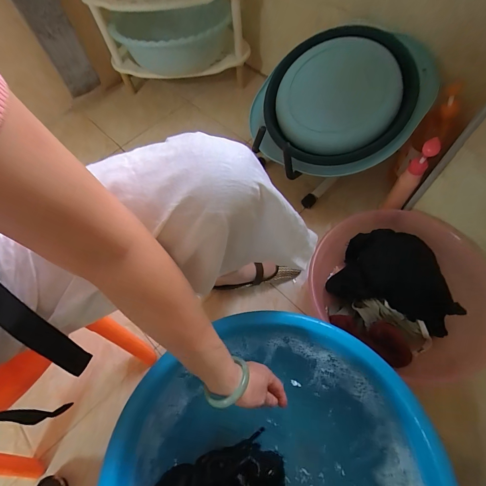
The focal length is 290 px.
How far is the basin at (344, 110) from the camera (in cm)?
66.0
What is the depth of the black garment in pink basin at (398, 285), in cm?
64.7
